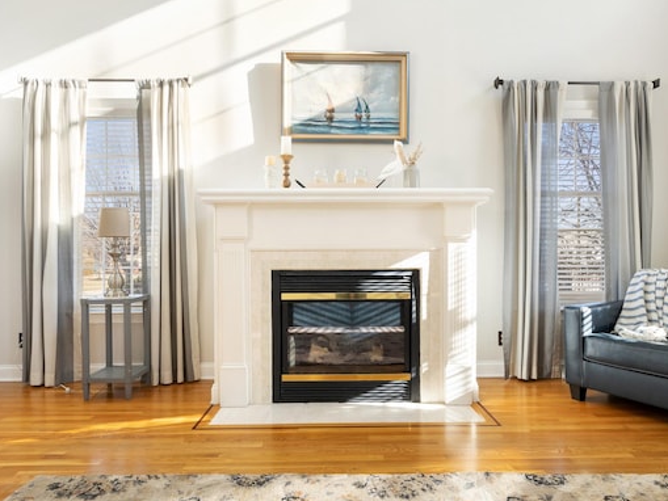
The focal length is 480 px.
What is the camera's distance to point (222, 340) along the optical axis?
10.5 feet

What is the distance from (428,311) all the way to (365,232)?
702 millimetres

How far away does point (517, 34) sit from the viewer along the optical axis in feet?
12.8

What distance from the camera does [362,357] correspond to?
10.8 feet

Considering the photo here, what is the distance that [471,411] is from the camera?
3.06m

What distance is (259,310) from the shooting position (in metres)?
3.27

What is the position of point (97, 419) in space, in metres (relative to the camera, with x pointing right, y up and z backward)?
(-1.49, -1.06, -3.03)

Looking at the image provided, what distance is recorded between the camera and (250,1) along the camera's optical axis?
3.91 meters

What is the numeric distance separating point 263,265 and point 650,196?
312 centimetres

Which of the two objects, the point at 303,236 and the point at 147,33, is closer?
the point at 303,236

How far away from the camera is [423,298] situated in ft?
10.7

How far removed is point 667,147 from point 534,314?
6.03 feet

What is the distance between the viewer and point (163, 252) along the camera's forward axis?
148 inches

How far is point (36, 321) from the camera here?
3.76 meters

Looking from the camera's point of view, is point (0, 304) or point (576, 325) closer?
point (576, 325)

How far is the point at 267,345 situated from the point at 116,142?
2157 millimetres

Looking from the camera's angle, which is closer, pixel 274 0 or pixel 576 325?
pixel 576 325

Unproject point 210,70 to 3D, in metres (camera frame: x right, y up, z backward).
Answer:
(-1.00, 1.47, -3.92)

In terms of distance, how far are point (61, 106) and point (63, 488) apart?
2929 mm

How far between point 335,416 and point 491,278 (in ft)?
5.87

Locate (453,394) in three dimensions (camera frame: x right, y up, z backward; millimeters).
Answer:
(810, -973, -3178)
